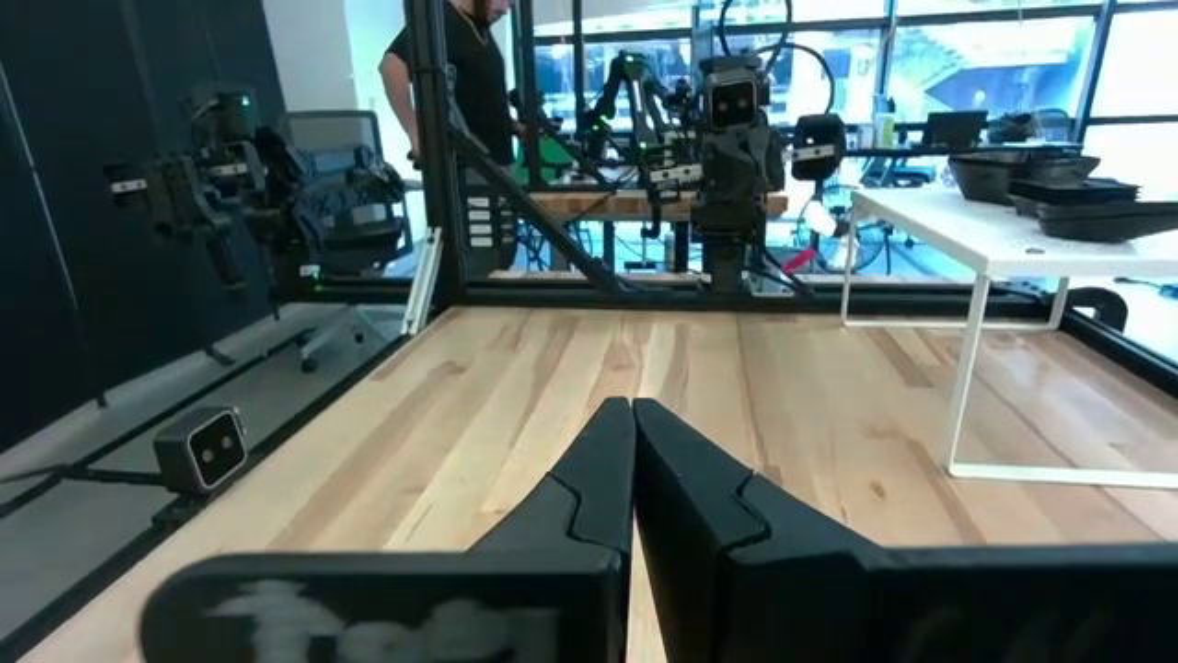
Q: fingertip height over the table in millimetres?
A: roughly 191 millimeters
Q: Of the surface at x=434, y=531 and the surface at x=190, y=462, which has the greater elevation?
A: the surface at x=190, y=462
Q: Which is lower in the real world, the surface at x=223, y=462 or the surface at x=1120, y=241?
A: the surface at x=223, y=462
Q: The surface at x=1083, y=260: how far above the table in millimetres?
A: roughly 153 millimeters
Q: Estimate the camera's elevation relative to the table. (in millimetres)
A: roughly 247 millimeters
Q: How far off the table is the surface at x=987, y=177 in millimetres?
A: roughly 175 millimeters
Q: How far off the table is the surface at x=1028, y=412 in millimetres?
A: roughly 0 millimeters
